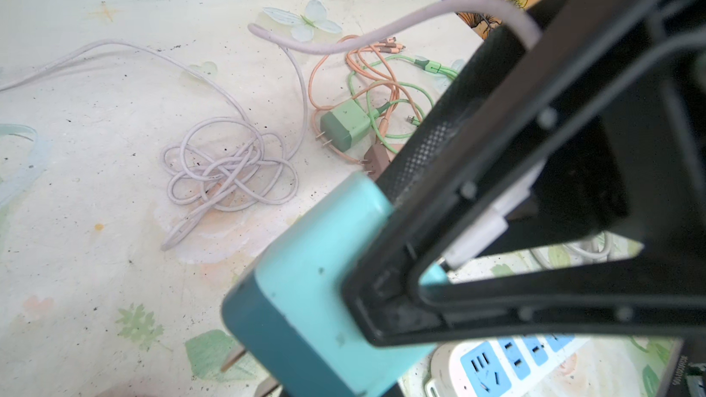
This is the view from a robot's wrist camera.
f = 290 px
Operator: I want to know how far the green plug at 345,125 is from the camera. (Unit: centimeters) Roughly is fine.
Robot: 31 cm from the camera.
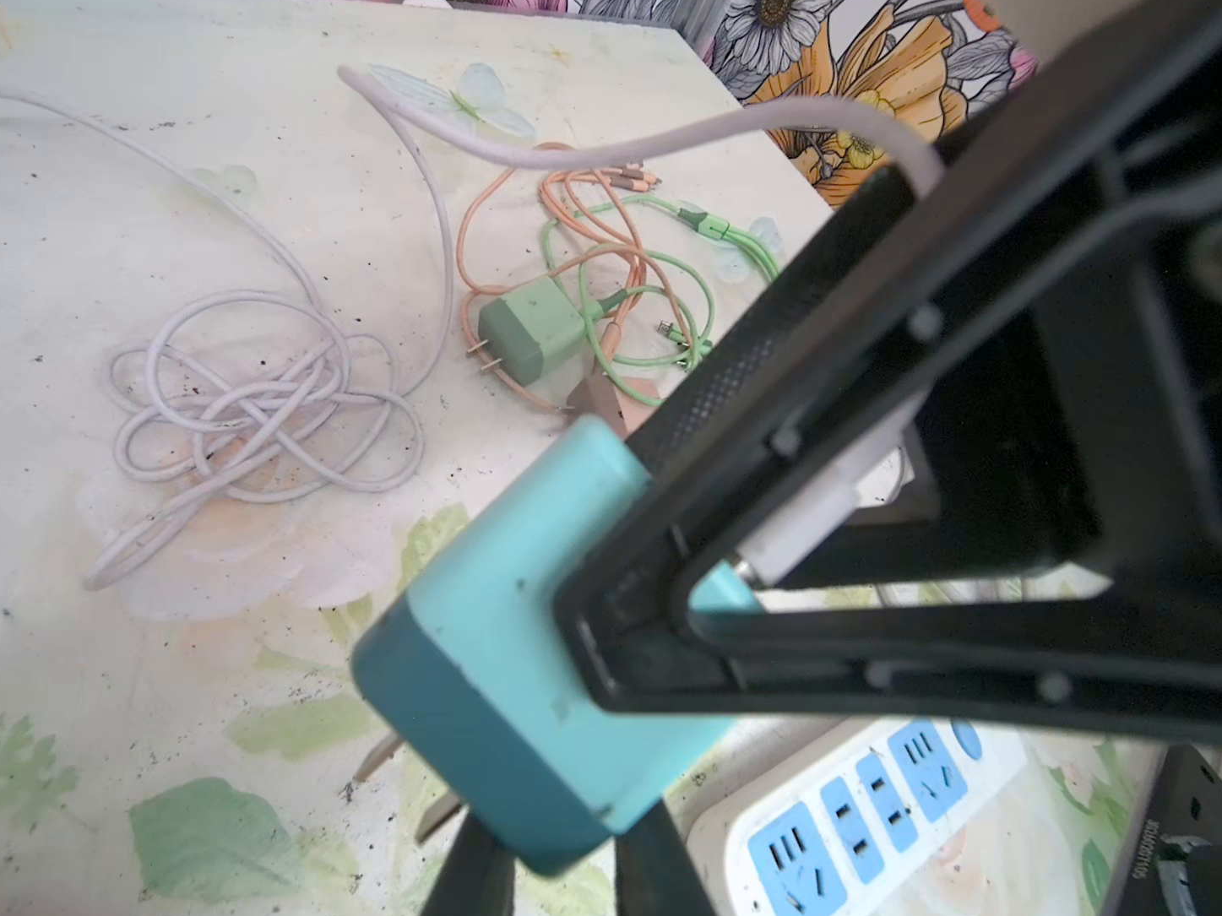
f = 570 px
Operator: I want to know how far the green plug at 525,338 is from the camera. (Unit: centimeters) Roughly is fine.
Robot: 29 cm from the camera.
